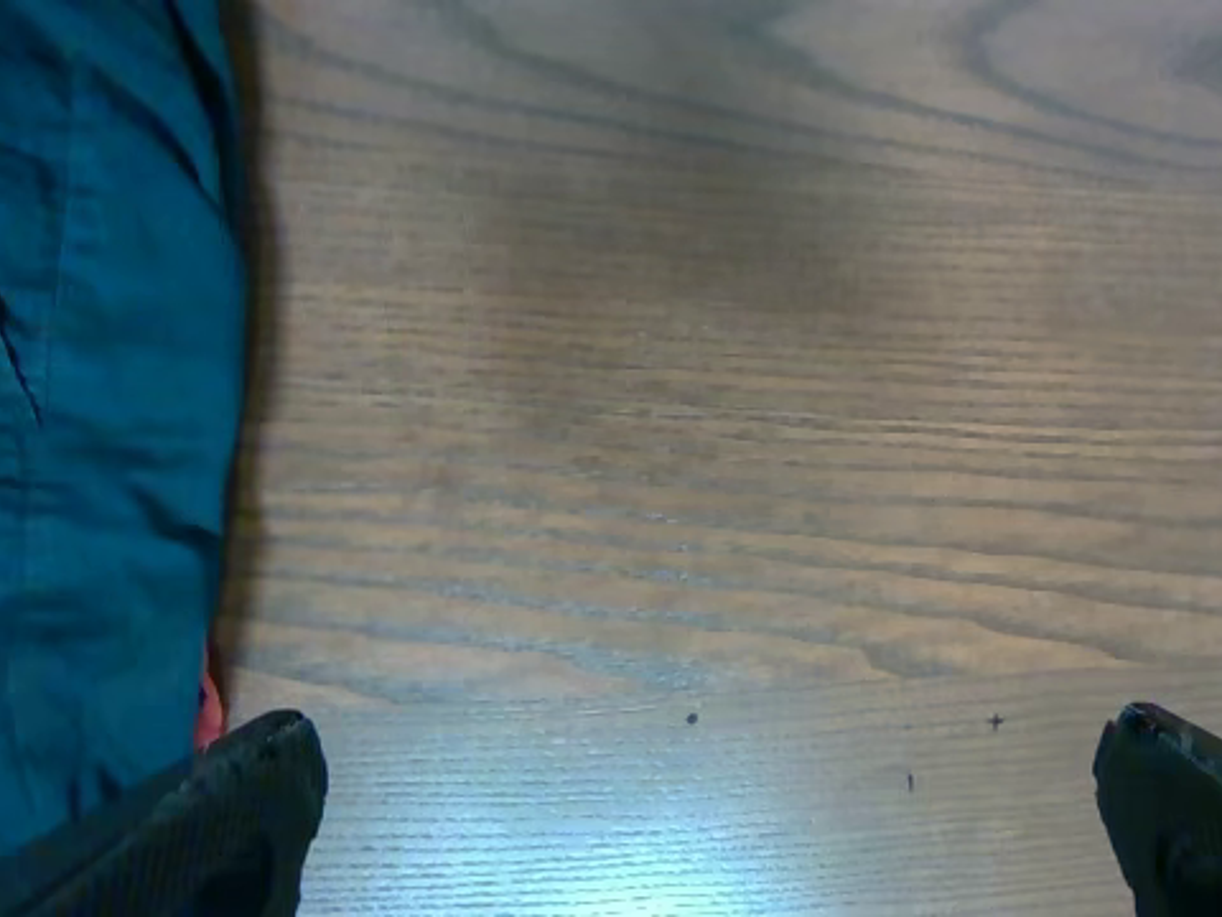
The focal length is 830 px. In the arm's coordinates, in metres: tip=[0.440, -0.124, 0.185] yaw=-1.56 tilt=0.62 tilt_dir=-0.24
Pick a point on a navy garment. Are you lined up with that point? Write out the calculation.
Navy garment: pixel (64, 161)
Where the gripper would land, going straight down: (612, 639)
Offset right in the image ≈ -0.161 m
Offset up in the image ≈ 0.135 m
Image right, in the arm's axes = (cos(yaw), sin(yaw)) = (cos(-1.56), sin(-1.56)) = (0.011, -1.000)
Image up, in the arm's axes = (-sin(yaw), cos(yaw)) = (1.000, 0.011)
Move = offset right × image right + offset up × image up = -0.161 × (0.011, -1.000) + 0.135 × (1.000, 0.011) = (0.133, 0.162) m
Target = tip + move = (0.440, -0.124) + (0.133, 0.162) = (0.573, 0.038) m
Length of the move = √(0.133² + 0.162²) = 0.210 m
Lined up (within 0.02 m)? 0.210 ≥ 0.02, so no
